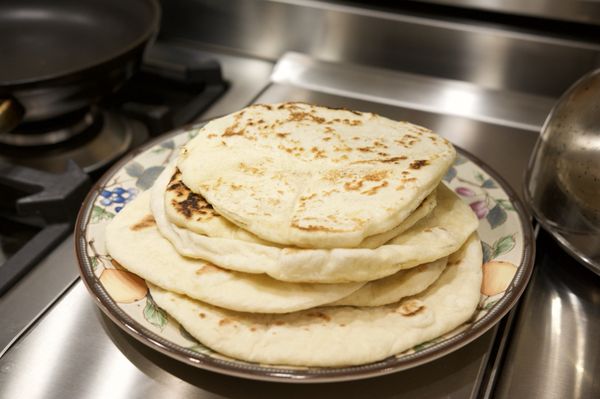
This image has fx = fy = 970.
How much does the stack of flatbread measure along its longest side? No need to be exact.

approx. 217 millimetres

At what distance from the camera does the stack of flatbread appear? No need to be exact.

approx. 538 millimetres

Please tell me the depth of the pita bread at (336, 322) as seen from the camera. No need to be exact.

approx. 555 millimetres

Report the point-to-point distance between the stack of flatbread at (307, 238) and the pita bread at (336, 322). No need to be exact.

approx. 54 millimetres

